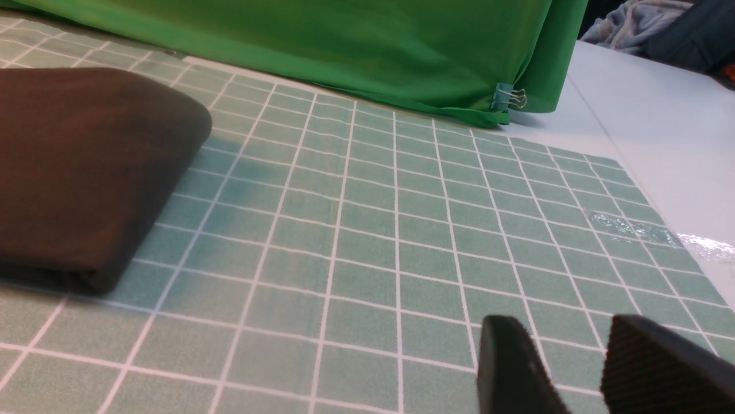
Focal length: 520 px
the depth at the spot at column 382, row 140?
roughly 532mm
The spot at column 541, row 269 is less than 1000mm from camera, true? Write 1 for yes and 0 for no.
1
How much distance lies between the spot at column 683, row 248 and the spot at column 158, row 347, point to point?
roughly 448mm
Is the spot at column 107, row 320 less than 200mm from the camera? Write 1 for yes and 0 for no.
0
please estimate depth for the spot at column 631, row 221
roughly 503mm
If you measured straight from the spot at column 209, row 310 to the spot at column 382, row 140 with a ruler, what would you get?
roughly 282mm
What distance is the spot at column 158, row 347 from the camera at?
roughly 277mm
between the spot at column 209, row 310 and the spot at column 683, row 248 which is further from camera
the spot at column 683, row 248
